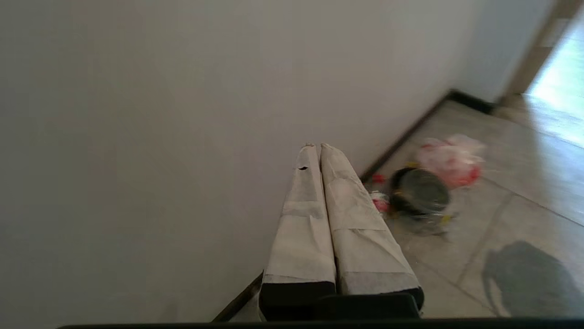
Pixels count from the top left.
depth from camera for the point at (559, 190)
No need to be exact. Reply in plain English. I'd estimate 94 cm.
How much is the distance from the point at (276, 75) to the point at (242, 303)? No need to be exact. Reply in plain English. The distance is about 55 cm.
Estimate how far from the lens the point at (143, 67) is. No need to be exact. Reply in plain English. Close to 30 cm.
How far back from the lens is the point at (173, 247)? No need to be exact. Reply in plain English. About 44 cm.
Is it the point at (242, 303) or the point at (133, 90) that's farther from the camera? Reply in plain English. The point at (242, 303) is further.
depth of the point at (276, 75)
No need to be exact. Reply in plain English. Looks like 45 cm.
